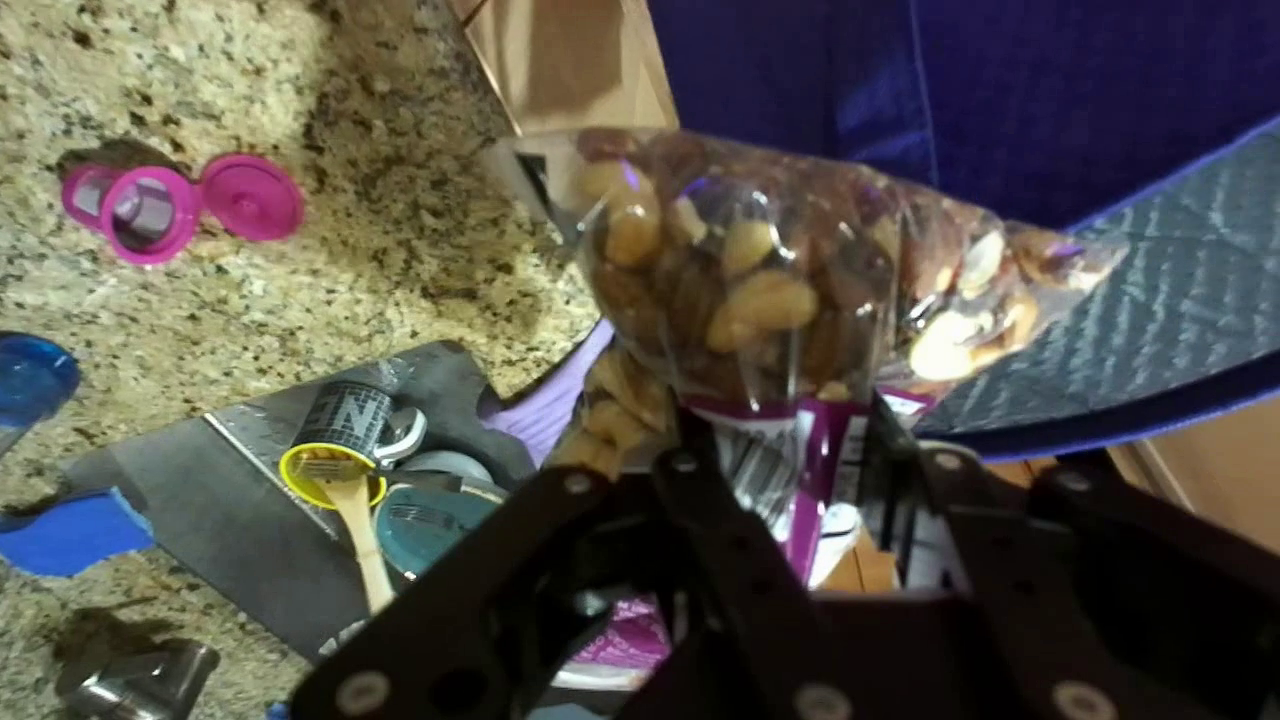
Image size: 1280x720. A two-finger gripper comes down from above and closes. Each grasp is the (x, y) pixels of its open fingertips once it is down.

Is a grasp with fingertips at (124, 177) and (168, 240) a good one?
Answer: No

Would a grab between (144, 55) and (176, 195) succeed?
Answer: No

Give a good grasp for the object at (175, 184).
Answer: [[152, 144], [177, 265]]

